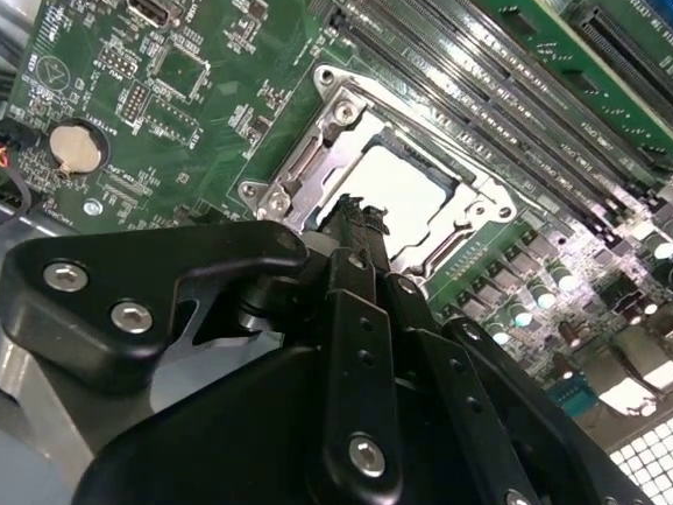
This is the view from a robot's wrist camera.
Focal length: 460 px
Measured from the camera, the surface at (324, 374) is 7.7 centimetres away.
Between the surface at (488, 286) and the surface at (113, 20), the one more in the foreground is the surface at (113, 20).
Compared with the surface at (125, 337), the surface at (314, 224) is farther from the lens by 12.9 centimetres.
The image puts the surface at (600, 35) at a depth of 15.6 centimetres.
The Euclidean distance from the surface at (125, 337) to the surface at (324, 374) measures 3.2 centimetres.
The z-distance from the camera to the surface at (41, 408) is 6.6 centimetres.
